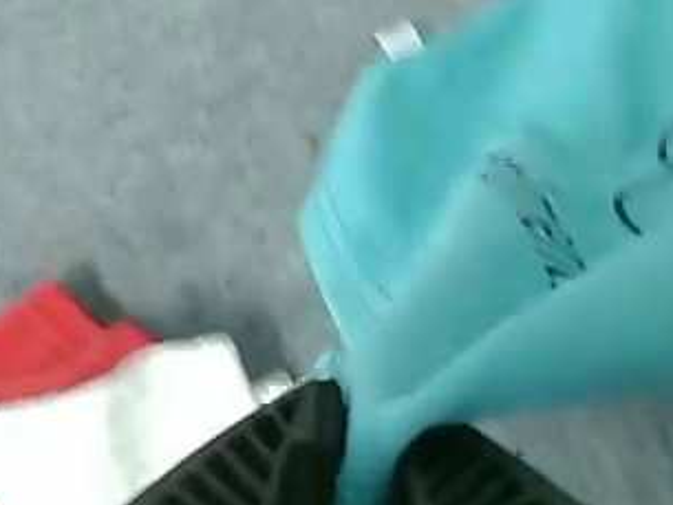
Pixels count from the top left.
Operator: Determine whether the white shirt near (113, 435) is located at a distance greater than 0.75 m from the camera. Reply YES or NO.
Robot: NO
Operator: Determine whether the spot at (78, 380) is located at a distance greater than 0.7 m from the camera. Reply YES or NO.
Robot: NO
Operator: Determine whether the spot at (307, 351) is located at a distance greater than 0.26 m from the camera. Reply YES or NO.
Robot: YES
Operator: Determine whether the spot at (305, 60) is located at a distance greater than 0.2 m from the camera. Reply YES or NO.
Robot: YES
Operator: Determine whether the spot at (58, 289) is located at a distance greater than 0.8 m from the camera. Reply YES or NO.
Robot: NO
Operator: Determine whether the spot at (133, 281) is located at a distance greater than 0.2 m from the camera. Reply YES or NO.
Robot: YES
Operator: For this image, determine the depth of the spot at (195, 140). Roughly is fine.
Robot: 0.41 m
